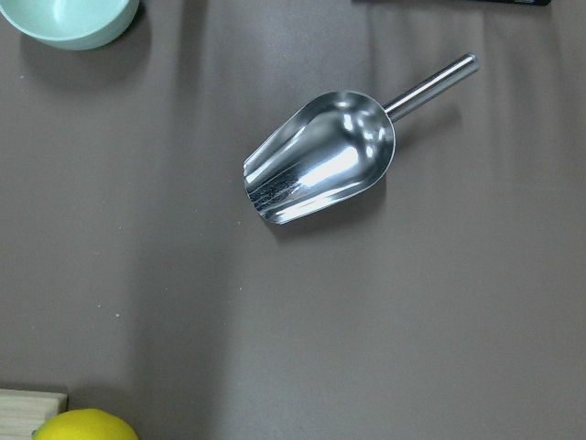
Question: i need the depth for the spot at 97,250
Use centimeters.
Answer: 40.6 centimetres

Question: Let me know whether the metal scoop @ 321,169 is farther from the camera than 30 centimetres. Answer yes or no.
Answer: yes

Question: Can you tell if the spot at 360,359 is more than 18 centimetres away from the camera? Answer yes or no.
Answer: yes

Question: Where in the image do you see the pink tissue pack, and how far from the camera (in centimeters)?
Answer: No pink tissue pack in view, so I can't say.

